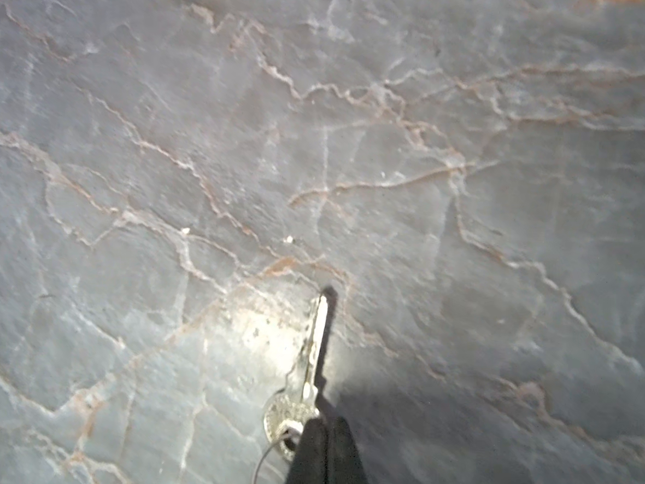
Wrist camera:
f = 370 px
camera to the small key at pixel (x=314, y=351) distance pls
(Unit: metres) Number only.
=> 0.103
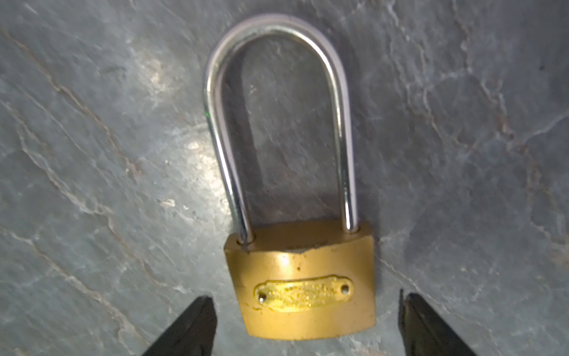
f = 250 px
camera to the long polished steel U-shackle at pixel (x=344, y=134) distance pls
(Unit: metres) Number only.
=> 0.083
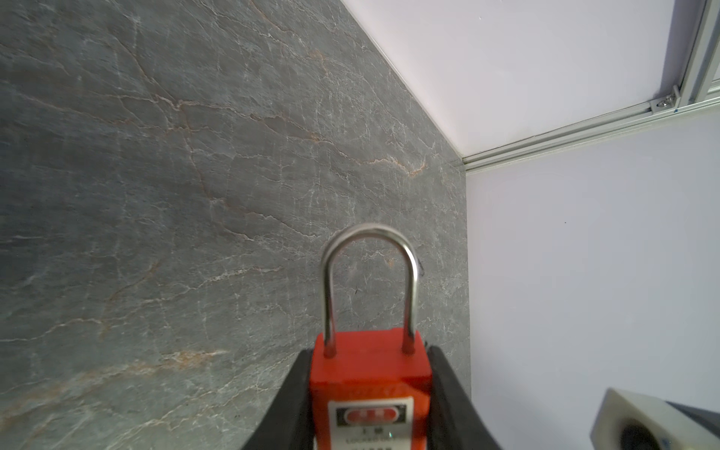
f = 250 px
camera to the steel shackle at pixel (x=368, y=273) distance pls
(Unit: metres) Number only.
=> 0.314
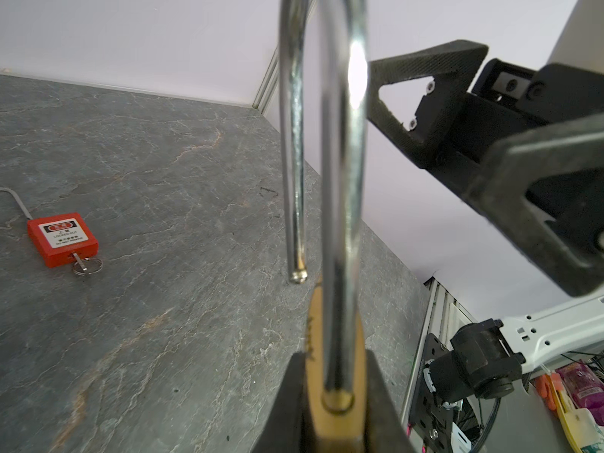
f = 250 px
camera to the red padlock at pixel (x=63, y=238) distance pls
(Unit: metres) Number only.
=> 0.277
